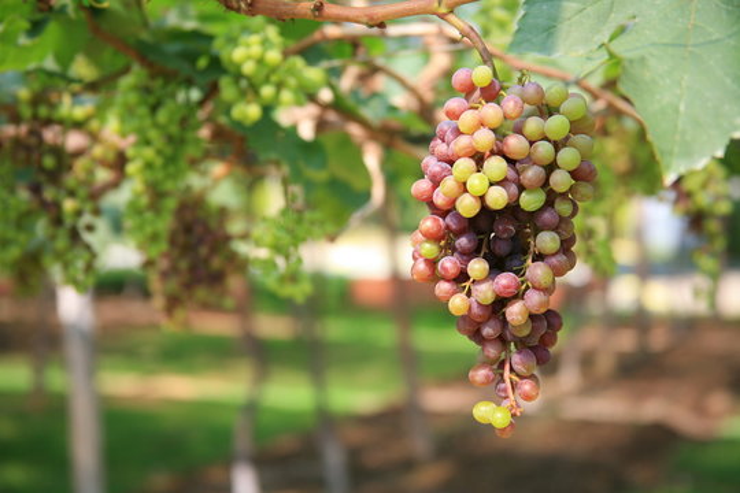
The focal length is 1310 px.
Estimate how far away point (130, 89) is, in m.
1.45
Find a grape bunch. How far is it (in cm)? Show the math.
Pixel: (504, 225)
Endpoints: (496, 433), (513, 85)
Size in pixels = sqrt((513 - 496)^2 + (433 - 85)^2) = 348 px
Physical size: about 27.0 cm
Distance = focal length * physical size / size in pixels = 1310 * 27.0 / 348 = 101.6 cm
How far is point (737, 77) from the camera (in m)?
1.00
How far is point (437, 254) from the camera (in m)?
1.03
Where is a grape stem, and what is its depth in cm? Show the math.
Pixel: (472, 39)
Endpoints: (447, 13), (498, 78)
Size in pixels = sqrt((498 - 447)^2 + (78 - 13)^2) = 83 px
Physical size: about 6.3 cm
Distance = focal length * physical size / size in pixels = 1310 * 6.3 / 83 = 99.4 cm
